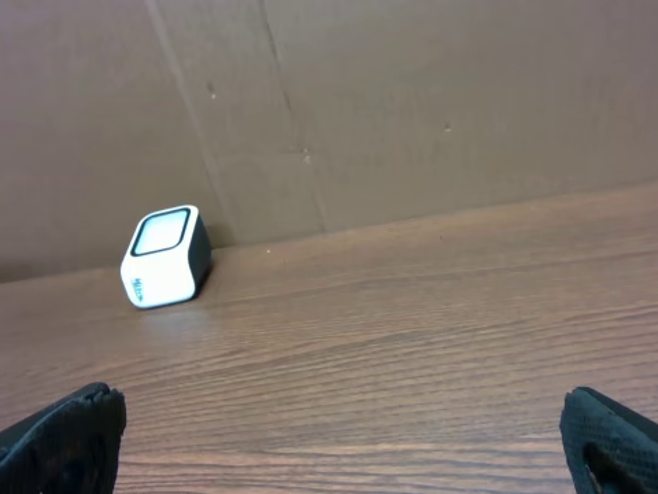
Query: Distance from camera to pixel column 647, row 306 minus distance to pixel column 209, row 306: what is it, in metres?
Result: Around -0.196 metres, I think.
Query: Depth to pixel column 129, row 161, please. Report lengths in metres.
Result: Maybe 0.671 metres.
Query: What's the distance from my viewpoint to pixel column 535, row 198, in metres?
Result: The depth is 0.581 metres.
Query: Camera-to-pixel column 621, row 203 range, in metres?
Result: The camera is 0.510 metres from pixel column 621, row 203.
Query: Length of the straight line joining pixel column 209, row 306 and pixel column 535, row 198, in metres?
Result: They're about 0.444 metres apart.
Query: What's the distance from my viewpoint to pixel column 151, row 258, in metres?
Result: It's roughly 0.558 metres from the lens.
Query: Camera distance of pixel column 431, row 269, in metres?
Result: Pixel column 431, row 269 sits about 0.489 metres away.
